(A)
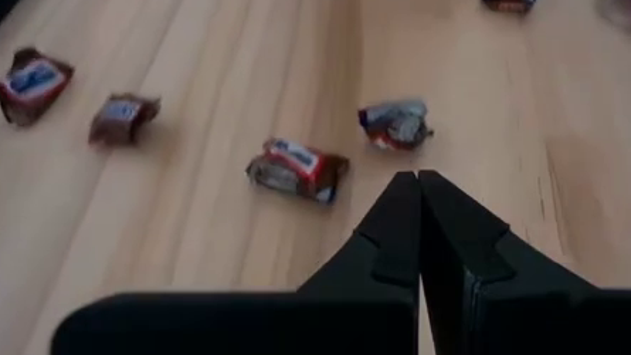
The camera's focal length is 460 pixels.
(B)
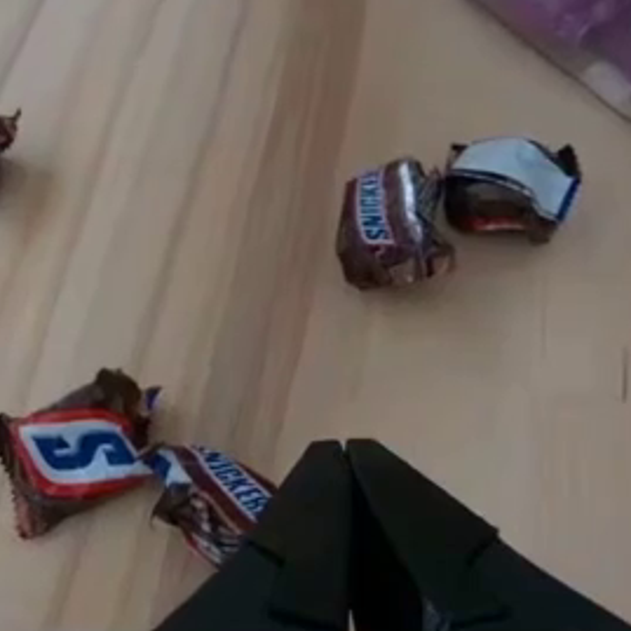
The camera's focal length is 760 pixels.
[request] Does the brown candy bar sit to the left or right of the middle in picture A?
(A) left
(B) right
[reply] (A) left
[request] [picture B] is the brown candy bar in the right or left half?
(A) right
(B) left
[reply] (A) right
